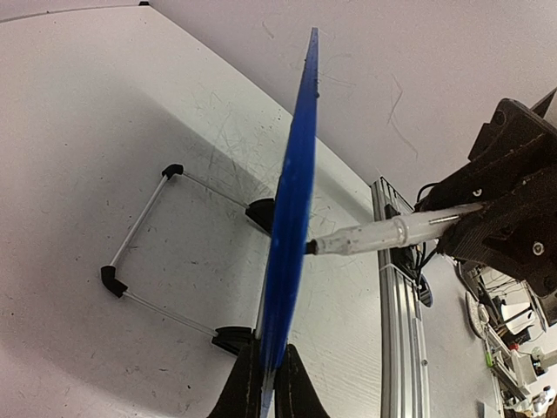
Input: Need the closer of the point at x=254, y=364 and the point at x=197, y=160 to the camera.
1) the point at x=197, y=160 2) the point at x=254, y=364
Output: 2
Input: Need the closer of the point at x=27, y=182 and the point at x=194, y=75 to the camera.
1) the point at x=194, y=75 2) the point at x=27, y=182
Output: 2
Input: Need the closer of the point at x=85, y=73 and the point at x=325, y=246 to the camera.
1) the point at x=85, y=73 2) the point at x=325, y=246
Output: 2
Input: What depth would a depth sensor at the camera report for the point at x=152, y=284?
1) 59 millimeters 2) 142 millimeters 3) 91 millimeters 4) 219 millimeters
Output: 4
